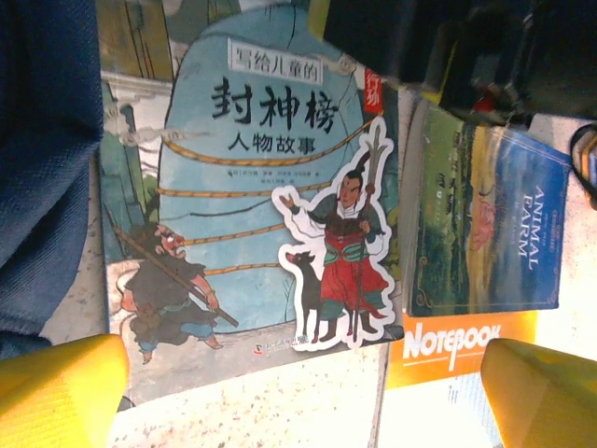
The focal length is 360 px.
- To narrow the gap to the storybook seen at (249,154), which vertical direction should the gripper move in the picture?
- up
- Which direction, right or left, gets the storybook over to the book cover seen at (494,189)?
- right
- Is the book cover seen at (494,189) a place that the storybook reaches by moving closer to the camera or farther from the camera?
- farther
